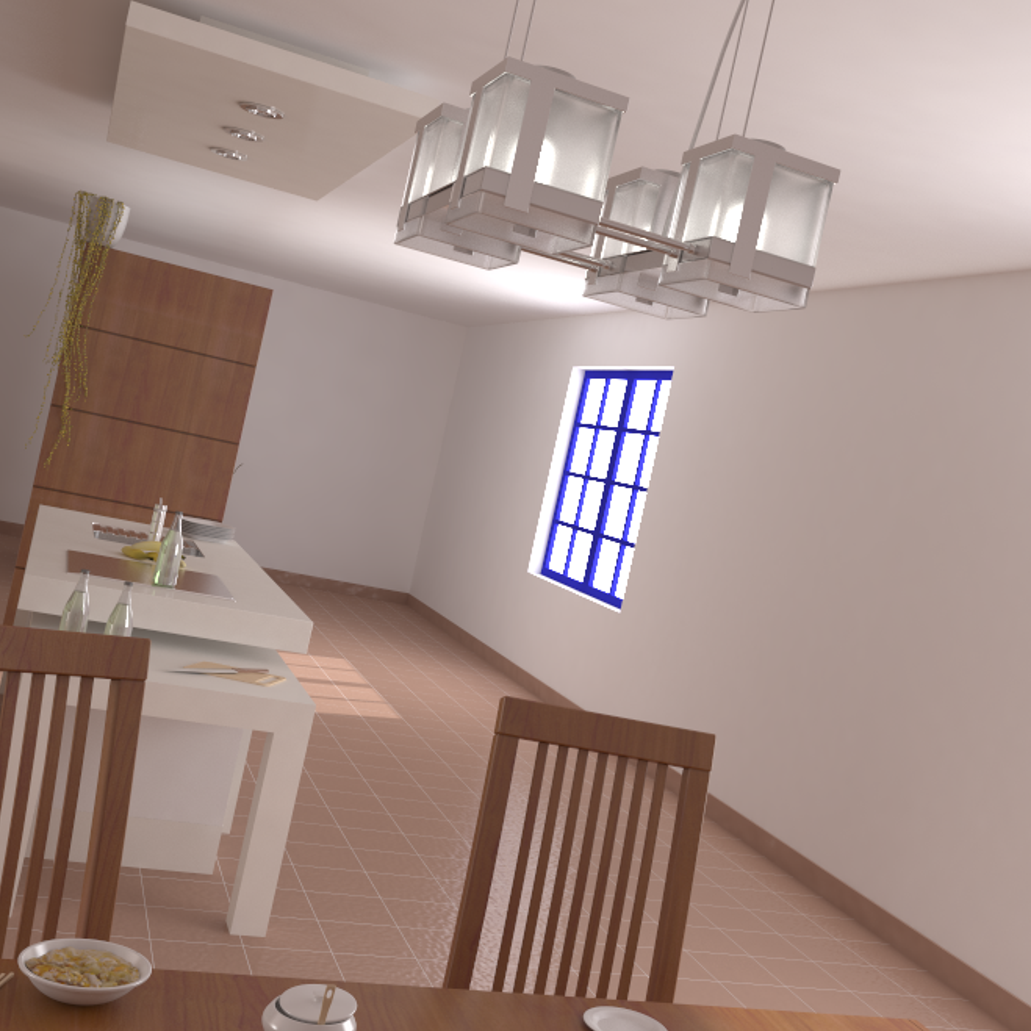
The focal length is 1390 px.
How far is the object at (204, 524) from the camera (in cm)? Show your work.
Edge pixels: (183, 515), (234, 528)
Real size ≈ 22.7 cm
Apparent size = √((234 − 183)² + (528 − 515)²) = 53 px
Depth = focal length × real size ÷ apparent size = 1390 × 22.7 ÷ 53 = 595.3 cm
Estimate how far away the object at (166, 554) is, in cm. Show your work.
Edge pixels: (178, 511), (163, 586)
Real size ≈ 23.7 cm
Apparent size = √((178 − 163)² + (586 − 511)²) = 76 px
Depth = focal length × real size ÷ apparent size = 1390 × 23.7 ÷ 76 = 433.5 cm
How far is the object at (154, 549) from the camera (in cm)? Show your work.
Edge pixels: (123, 550), (185, 551)
Real size ≈ 21.6 cm
Apparent size = √((185 − 123)² + (551 − 550)²) = 62 px
Depth = focal length × real size ÷ apparent size = 1390 × 21.6 ÷ 62 = 484.3 cm
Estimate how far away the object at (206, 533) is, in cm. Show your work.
Edge pixels: (183, 531), (234, 535)
Real size ≈ 22.4 cm
Apparent size = √((234 − 183)² + (535 − 531)²) = 51 px
Depth = focal length × real size ÷ apparent size = 1390 × 22.4 ÷ 51 = 610.5 cm
